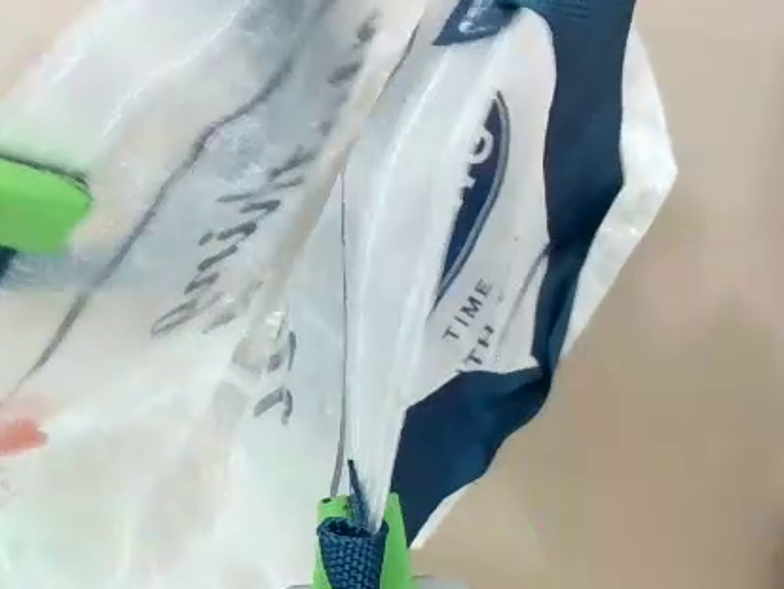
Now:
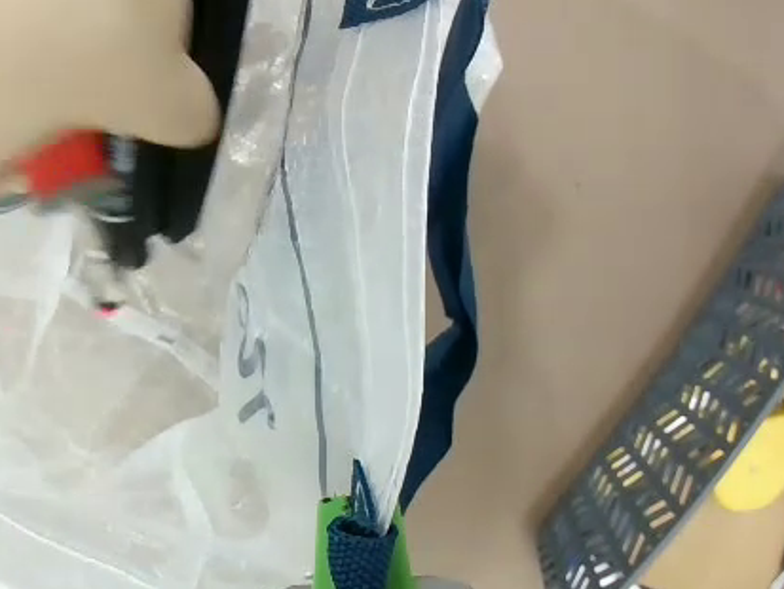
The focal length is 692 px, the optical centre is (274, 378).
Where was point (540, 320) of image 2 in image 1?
[708, 474]
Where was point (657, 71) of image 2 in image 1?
out of view
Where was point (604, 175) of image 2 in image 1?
[783, 312]
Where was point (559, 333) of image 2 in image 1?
[728, 490]
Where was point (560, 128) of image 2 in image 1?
[737, 259]
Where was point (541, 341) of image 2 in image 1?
[709, 498]
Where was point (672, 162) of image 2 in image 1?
out of view
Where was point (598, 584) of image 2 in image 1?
out of view
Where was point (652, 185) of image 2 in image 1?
out of view
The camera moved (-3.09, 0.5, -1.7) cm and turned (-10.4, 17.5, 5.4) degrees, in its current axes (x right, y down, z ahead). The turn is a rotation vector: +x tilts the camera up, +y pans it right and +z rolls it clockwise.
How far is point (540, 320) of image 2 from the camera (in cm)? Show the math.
Match in image 1: (708, 474)
Lens distortion: too large to triangulate
Depth by eye ≈ 36.3 cm
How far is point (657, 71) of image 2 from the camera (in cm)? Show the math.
Match in image 1: out of view, so can't triangulate
Depth by eye ≈ 31.8 cm
